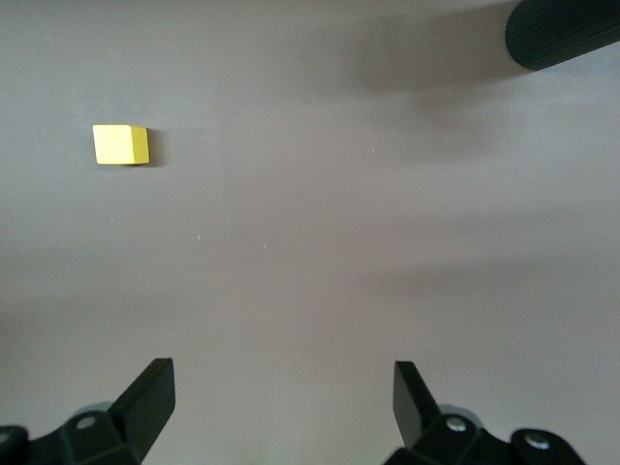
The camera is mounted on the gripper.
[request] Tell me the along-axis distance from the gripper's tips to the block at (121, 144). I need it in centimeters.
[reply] about 33.5 centimeters
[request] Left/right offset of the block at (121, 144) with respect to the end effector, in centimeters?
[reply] left by 23.1 centimeters
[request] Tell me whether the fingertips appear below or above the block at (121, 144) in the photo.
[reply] below
